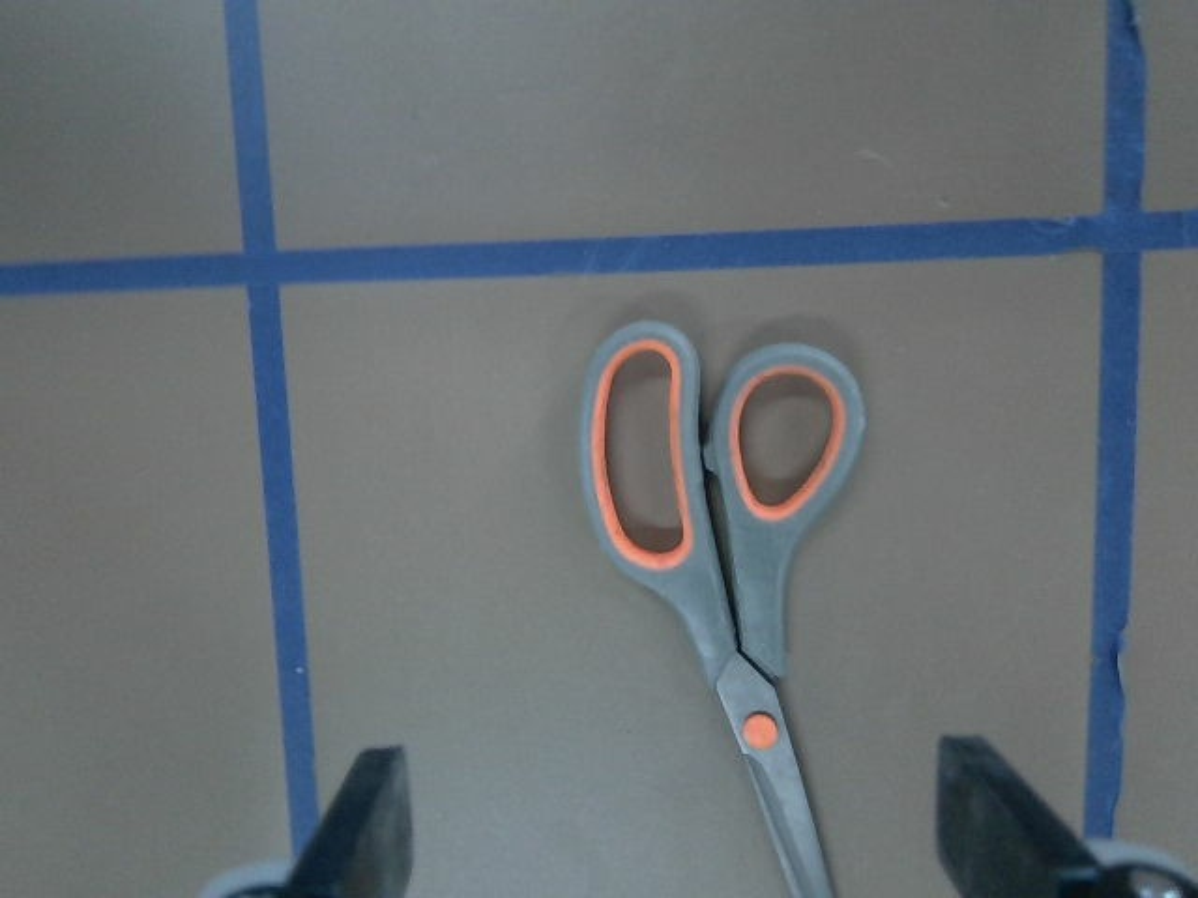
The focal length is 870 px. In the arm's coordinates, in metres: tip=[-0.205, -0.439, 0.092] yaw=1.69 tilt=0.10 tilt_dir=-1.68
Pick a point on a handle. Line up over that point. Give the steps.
Handle: at (684, 575)
Going straight down, the gripper lands at: (678, 622)
Gap right in the picture ≈ 0.003 m
Gap up in the picture ≈ 0.015 m
Picture right, in the arm's axes = (cos(yaw), sin(yaw)) = (cos(1.69), sin(1.69)) = (-0.119, 0.993)
Picture up, in the arm's axes = (-sin(yaw), cos(yaw)) = (-0.993, -0.119)
Move = gap right * picture right + gap up * picture up = 0.003 * (-0.119, 0.993) + 0.015 * (-0.993, -0.119) = (-0.015, 0.001) m
Goal = tip + move = (-0.205, -0.439) + (-0.015, 0.001) = (-0.220, -0.438) m
Length of the move = sqrt((-0.015)^2 + 0.001^2) = 0.015 m
Lined up already (within 0.02 m)? 0.015 < 0.02, so yes
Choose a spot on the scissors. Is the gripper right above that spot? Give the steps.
Scissors: at (742, 655)
Going straight down, the gripper lands at: (678, 622)
Gap right in the picture ≈ 0.019 m
Gap up in the picture ≈ -0.010 m
Picture right, in the arm's axes = (cos(yaw), sin(yaw)) = (cos(1.69), sin(1.69)) = (-0.119, 0.993)
Picture up, in the arm's axes = (-sin(yaw), cos(yaw)) = (-0.993, -0.119)
Move = gap right * picture right + gap up * picture up = 0.019 * (-0.119, 0.993) + (-0.010) * (-0.993, -0.119) = (0.008, 0.020) m
Goal = tip + move = (-0.205, -0.439) + (0.008, 0.020) = (-0.197, -0.419) m
Length of the move = sqrt(0.008^2 + 0.020^2) = 0.022 m
Lined up (within 0.02 m)? 0.022 >= 0.02, so no
